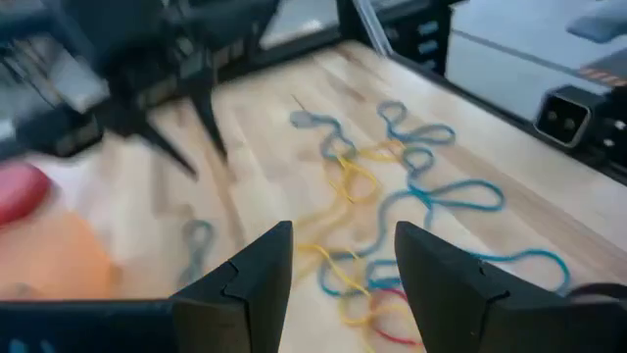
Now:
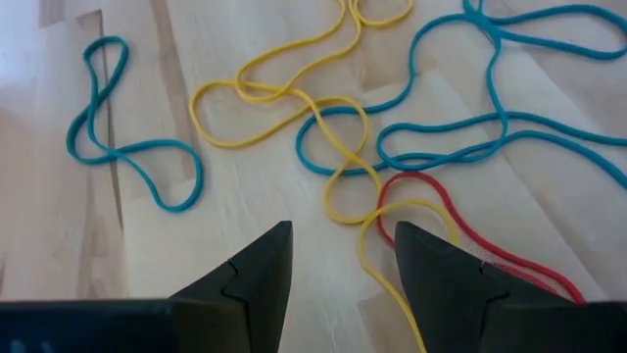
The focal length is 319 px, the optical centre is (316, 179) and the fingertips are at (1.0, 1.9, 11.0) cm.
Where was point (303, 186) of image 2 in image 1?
[325, 304]
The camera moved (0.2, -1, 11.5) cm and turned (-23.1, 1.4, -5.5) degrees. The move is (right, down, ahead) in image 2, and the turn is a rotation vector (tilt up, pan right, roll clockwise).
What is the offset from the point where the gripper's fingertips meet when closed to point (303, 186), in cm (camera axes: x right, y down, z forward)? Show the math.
Same point in image 1: (325, 304)
Lens distortion: small, but there's too little parallax to triangulate reliably
Depth by eye: about 14.6 cm
Right of the camera = (x - centre x) * depth / focal length = (303 - 316) * 14.6 / 319 = -0.6 cm
Down from the camera = (y - centre y) * depth / focal length = (186 - 179) * 14.6 / 319 = 0.3 cm
From the fingertips = (right, down, depth) - fingertips = (-0.6, 0.3, 14.6) - (1.0, 1.9, 11.0) = (-1.6, -1.6, 3.6) cm
Between the fingers? no
